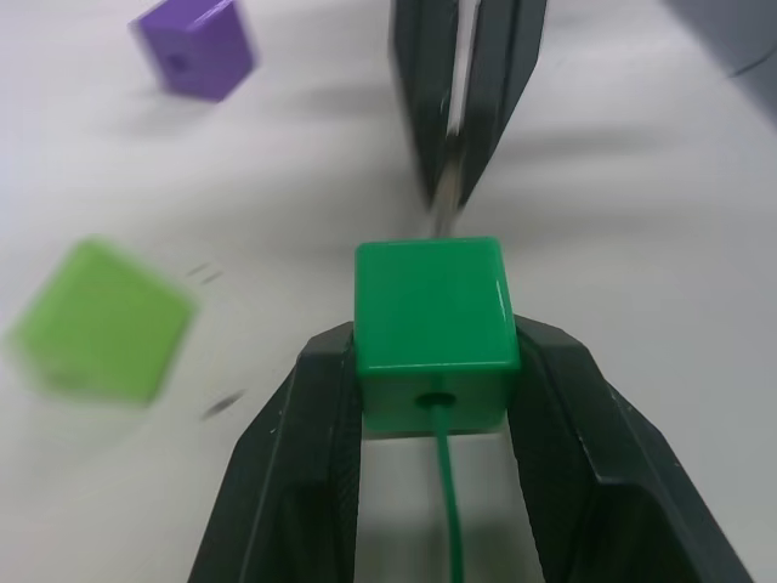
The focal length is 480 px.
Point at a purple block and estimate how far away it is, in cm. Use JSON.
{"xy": [196, 39], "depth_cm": 16.9}
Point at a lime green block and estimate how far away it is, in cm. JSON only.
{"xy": [435, 324], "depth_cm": 8.2}
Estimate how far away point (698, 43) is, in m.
0.177
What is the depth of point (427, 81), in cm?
10.6
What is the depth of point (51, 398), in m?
0.117
